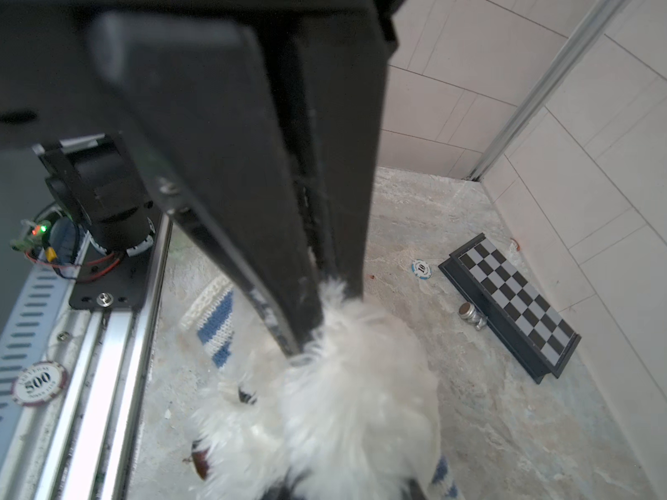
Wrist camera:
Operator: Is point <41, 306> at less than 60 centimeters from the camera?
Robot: yes
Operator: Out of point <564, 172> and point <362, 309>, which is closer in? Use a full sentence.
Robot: Of point <564, 172> and point <362, 309>, the one in front from the camera's view is point <362, 309>.
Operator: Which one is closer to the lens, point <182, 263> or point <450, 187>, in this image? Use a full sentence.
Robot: Between point <450, 187> and point <182, 263>, the nearer to the camera turns out to be point <182, 263>.
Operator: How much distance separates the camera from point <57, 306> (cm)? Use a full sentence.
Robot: Relative to the camera, point <57, 306> sits at a depth of 33.0 centimeters.
